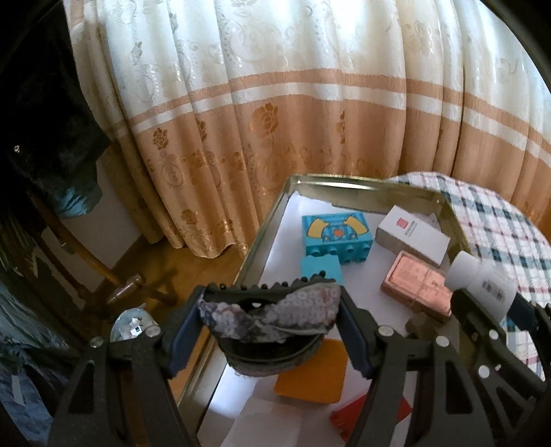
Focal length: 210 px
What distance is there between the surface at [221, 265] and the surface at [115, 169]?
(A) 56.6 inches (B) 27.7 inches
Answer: (B)
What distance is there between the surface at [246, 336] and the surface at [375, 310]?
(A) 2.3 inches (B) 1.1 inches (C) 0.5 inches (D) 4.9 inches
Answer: (D)
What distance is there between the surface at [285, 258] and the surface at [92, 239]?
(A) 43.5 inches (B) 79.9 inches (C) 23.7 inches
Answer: (A)
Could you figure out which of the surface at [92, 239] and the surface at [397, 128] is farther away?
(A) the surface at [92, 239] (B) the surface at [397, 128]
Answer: (A)
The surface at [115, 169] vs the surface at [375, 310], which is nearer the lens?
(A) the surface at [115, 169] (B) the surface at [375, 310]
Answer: (B)
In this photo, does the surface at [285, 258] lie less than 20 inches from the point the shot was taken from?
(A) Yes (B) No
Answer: (A)
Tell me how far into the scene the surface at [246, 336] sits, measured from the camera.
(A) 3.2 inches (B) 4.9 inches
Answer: (A)
